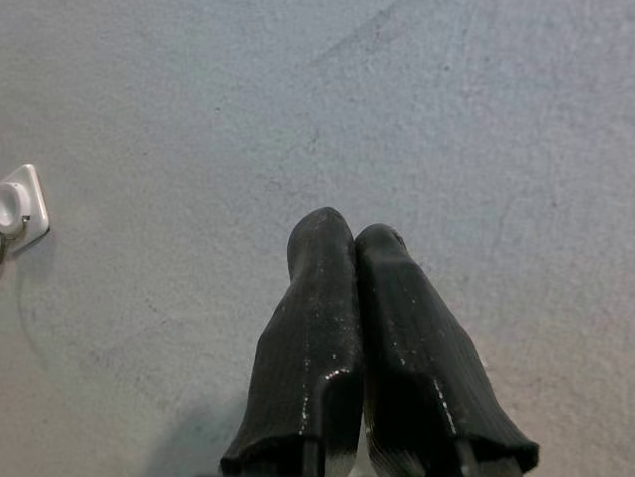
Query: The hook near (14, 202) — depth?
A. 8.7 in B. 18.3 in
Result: A. 8.7 in
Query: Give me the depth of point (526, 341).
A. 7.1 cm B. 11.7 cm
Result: B. 11.7 cm
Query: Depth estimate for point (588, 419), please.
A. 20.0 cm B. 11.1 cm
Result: B. 11.1 cm
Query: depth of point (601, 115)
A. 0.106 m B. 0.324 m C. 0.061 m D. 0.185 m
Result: A. 0.106 m
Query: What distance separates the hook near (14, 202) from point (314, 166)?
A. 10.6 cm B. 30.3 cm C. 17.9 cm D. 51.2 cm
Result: C. 17.9 cm
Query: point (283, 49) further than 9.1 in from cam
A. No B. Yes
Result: A. No
